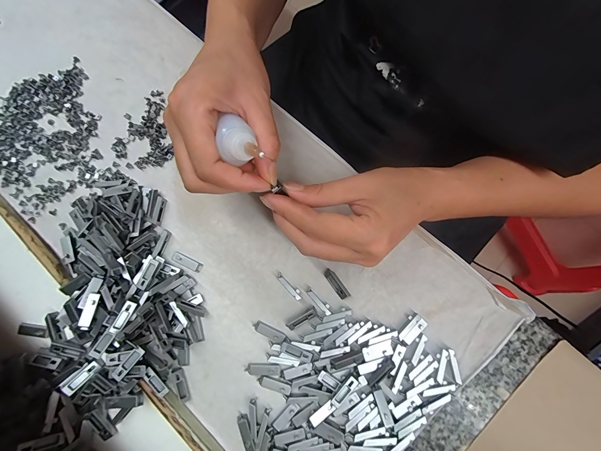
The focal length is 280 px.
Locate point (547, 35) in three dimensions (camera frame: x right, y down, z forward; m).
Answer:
(0.139, -0.107, 0.158)

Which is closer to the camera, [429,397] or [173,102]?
[173,102]

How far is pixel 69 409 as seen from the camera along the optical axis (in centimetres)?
19.0

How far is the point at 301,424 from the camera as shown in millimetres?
209

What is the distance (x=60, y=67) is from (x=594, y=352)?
4.233 ft

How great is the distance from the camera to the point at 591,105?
16.3cm

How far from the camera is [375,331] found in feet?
0.70

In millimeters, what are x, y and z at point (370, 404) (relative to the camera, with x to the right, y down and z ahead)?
(51, 131, 205)

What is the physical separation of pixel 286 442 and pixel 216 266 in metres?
0.14

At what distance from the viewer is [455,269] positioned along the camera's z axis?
0.23 meters

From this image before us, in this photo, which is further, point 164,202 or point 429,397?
point 164,202

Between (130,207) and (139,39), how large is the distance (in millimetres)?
170

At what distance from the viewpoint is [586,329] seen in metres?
0.86

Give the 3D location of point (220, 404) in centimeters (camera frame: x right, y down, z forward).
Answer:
(-6.1, 13.8, 21.6)

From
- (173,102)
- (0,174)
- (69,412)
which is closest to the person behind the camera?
(173,102)

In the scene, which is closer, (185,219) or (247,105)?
(247,105)

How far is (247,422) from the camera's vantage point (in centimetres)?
20.9

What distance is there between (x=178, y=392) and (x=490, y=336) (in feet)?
0.79

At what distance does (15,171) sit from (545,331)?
460 mm

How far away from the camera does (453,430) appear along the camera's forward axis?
0.20 m

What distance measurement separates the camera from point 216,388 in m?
0.22

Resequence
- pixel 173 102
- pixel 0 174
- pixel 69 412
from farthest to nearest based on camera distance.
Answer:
pixel 0 174, pixel 69 412, pixel 173 102

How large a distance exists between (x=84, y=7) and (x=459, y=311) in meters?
0.45
